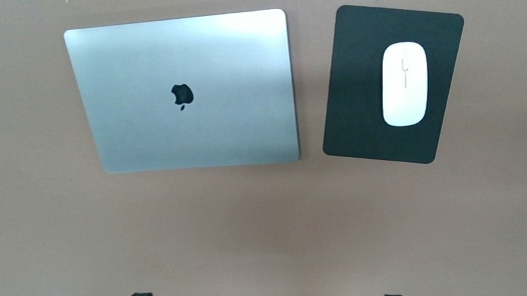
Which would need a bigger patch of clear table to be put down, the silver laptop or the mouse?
the silver laptop
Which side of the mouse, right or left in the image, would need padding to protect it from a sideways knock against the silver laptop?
left
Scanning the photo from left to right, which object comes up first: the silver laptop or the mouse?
the silver laptop
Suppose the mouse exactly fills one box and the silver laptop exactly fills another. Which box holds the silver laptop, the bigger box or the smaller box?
the bigger box
